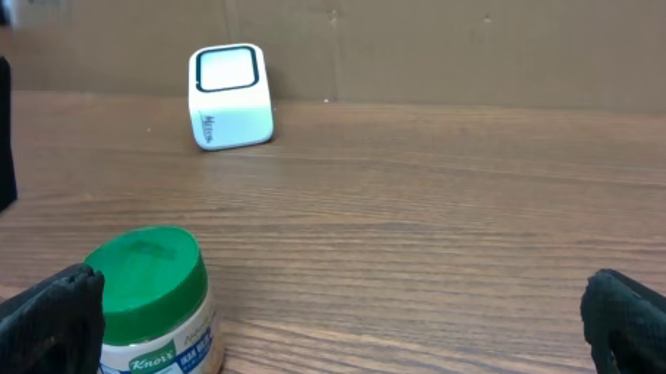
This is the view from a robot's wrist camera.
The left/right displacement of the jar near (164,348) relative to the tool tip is 10 centimeters to the left.
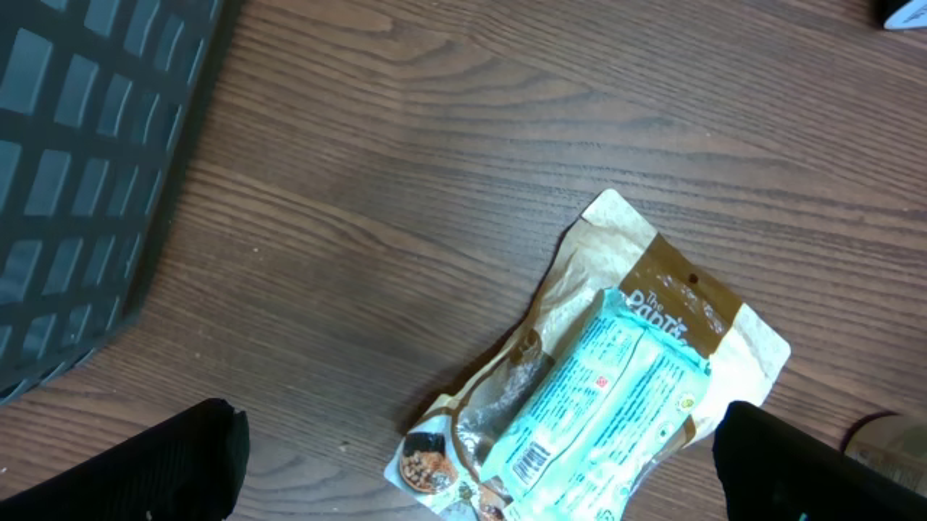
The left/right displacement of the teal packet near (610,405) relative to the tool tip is 8 centimeters to the right.
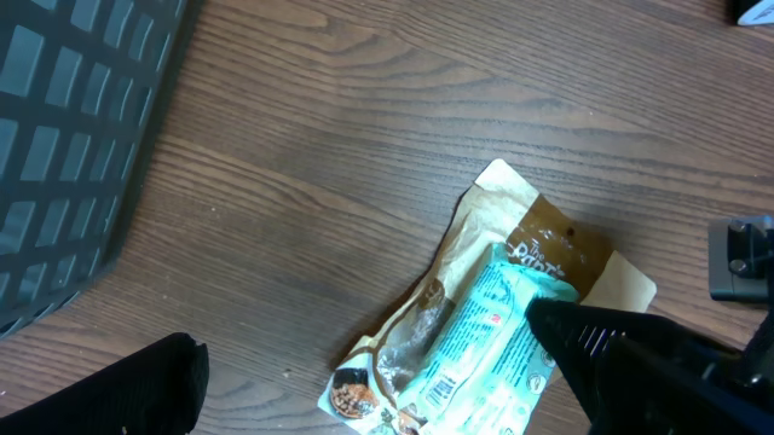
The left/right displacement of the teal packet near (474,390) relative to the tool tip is 6 centimeters to the right.
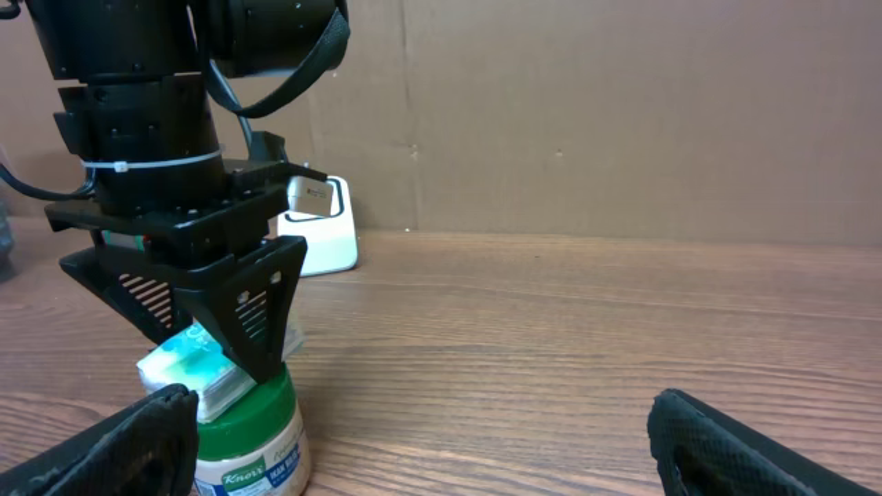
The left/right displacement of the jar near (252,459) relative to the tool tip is 10 centimeters to the left.
